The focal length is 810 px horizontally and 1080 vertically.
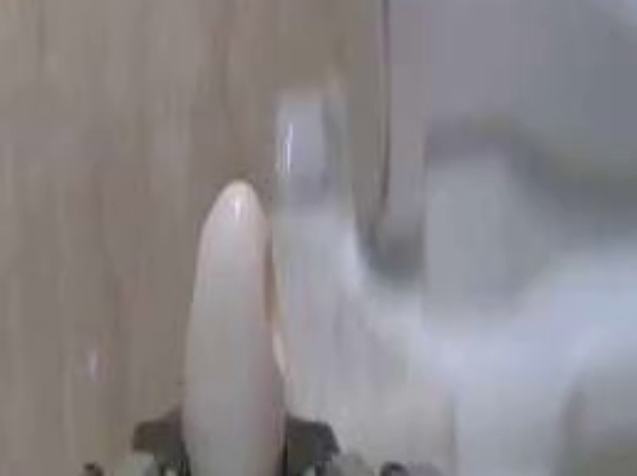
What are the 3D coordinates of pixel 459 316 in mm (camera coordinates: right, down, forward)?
(80, 34, 490)

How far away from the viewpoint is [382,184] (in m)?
0.49

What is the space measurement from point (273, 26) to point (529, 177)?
316 millimetres

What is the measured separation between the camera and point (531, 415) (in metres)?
0.43

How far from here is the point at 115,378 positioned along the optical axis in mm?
703

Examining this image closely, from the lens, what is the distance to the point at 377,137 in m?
0.48

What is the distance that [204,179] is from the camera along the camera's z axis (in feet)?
2.40

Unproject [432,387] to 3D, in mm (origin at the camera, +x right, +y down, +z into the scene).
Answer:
(44, 46, 340)

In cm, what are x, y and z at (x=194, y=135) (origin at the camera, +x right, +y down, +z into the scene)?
(-11.8, -7.2, 72.9)

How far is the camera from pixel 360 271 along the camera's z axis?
500 mm

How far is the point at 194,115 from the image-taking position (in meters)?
0.73

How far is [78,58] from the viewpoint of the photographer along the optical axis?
2.288ft

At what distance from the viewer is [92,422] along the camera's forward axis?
69.3 centimetres

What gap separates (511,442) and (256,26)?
0.42 m

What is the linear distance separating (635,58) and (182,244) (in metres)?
0.39

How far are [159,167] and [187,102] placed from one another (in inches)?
2.05
